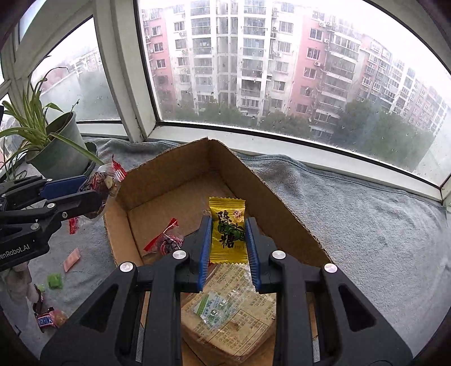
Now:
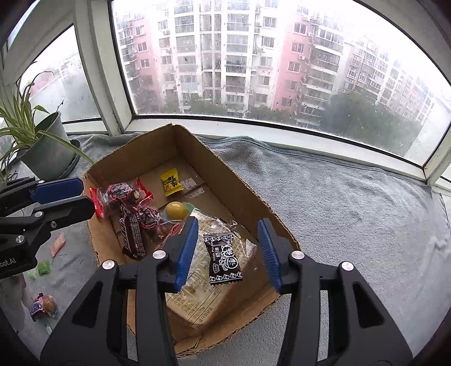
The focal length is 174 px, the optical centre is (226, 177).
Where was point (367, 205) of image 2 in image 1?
[392, 230]
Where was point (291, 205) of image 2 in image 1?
[327, 231]
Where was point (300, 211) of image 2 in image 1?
[335, 238]
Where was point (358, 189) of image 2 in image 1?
[385, 213]
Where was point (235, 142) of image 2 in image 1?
[273, 161]
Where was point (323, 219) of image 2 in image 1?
[355, 245]
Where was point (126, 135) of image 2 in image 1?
[149, 143]
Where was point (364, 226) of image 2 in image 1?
[388, 251]
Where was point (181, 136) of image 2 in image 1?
[217, 152]
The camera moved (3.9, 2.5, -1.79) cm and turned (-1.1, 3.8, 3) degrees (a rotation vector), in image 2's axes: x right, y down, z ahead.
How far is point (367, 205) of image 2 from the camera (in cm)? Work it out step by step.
In image 1: (392, 230)
Lens distortion: too large to triangulate
Estimated depth ≈ 23.1 cm
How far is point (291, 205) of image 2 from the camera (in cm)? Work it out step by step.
In image 1: (327, 231)
Lens distortion: too large to triangulate
Estimated depth ≈ 23.7 cm
